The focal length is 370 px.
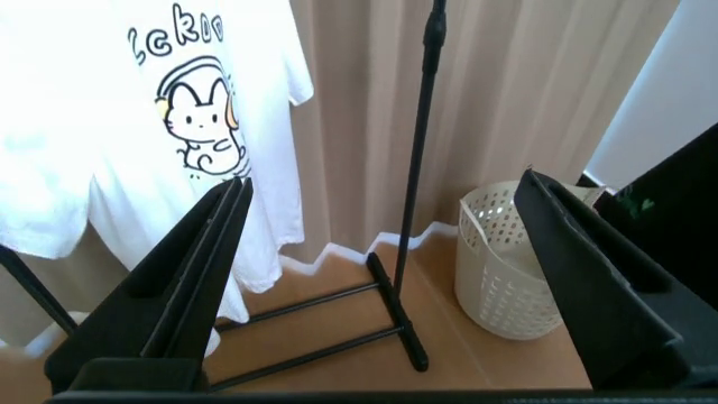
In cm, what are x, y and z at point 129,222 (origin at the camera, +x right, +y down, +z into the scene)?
(-28.9, 2.7, 46.2)

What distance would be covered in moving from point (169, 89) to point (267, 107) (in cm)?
20.3

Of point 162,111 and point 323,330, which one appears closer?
point 162,111

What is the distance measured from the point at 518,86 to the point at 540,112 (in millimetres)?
165

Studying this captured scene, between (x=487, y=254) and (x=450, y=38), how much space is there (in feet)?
1.731

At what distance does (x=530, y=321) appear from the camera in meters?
0.955

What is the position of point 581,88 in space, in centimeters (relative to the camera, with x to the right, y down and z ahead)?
(71.3, -36.1, 117.3)

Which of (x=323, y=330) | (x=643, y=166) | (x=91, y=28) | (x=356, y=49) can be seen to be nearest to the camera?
(x=91, y=28)

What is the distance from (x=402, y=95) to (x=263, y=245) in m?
0.539

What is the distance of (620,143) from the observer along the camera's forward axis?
1349 mm

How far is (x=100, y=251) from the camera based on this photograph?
93.4cm

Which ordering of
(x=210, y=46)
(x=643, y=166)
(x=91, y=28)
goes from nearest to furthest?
1. (x=91, y=28)
2. (x=210, y=46)
3. (x=643, y=166)

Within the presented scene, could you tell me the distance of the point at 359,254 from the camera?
1278 millimetres

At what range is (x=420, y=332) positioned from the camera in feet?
3.546

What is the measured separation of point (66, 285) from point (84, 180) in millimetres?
707

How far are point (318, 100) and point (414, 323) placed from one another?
2.293ft

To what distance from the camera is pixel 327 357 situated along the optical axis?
39.99 inches

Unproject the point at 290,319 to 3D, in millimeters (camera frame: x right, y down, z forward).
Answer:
(-203, 352, 1097)

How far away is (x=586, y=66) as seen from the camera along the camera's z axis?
1120 mm

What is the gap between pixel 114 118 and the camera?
407 mm

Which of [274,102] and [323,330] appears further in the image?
[323,330]

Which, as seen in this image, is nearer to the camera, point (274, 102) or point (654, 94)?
point (274, 102)

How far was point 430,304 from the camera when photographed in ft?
3.802
